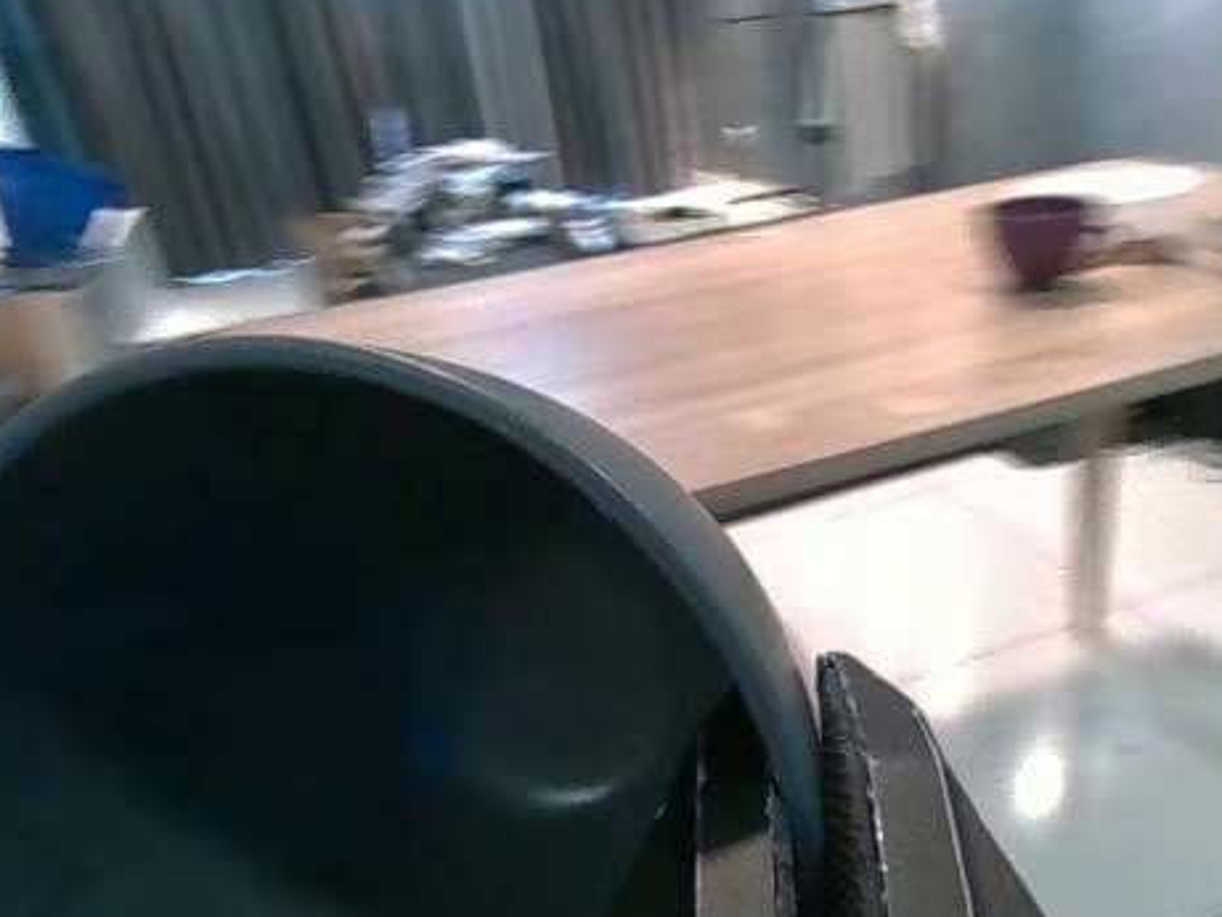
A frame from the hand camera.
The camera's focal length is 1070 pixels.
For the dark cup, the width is 7.4 centimetres.
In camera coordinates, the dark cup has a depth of 82.8 centimetres.
